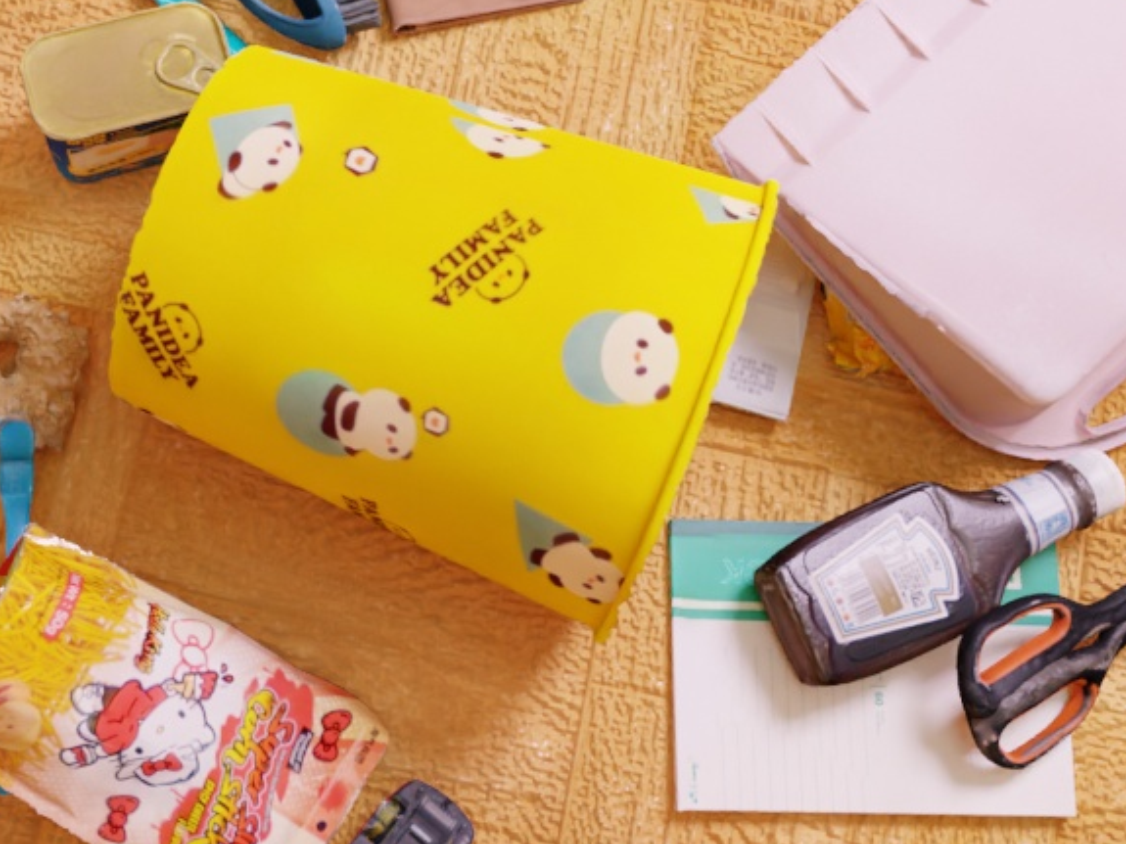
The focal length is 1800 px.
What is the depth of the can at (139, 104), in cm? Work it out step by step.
Opposite edges: (26, 102), (234, 49)
True size ≈ 11.0 cm
Size in pixels = sqrt((234 - 26)^2 + (102 - 49)^2) = 215 px
Depth = focal length * true size / size in pixels = 1800 * 11.0 / 215 = 92.1 cm
